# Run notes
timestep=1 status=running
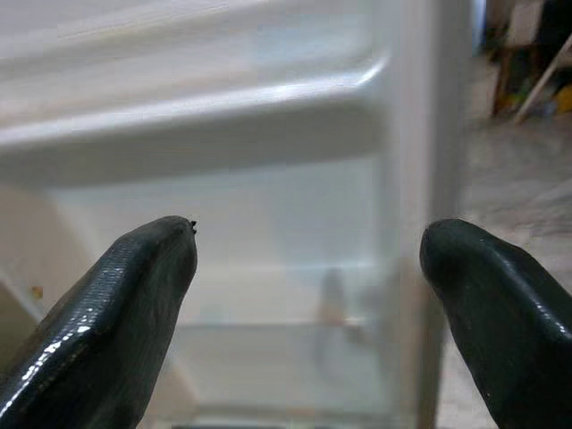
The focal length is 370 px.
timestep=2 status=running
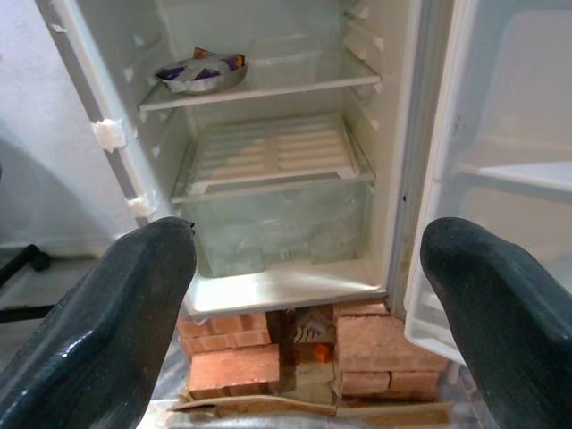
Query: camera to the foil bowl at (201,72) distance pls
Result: 0.571 meters
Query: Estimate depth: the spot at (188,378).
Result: 0.826 meters
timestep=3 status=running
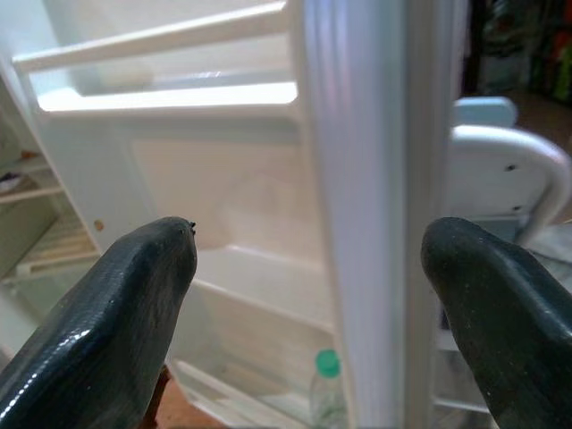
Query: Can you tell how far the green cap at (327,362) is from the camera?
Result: 0.437 meters
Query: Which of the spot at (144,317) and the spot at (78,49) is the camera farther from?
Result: the spot at (78,49)
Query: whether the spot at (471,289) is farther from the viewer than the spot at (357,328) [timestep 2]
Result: no
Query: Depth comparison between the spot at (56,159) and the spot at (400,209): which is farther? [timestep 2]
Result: the spot at (56,159)
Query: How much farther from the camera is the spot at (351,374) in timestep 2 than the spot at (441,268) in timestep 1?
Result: 0.640 meters
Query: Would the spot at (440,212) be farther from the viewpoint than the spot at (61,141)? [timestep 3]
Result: no
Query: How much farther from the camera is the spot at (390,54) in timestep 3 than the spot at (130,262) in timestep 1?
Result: 0.152 meters
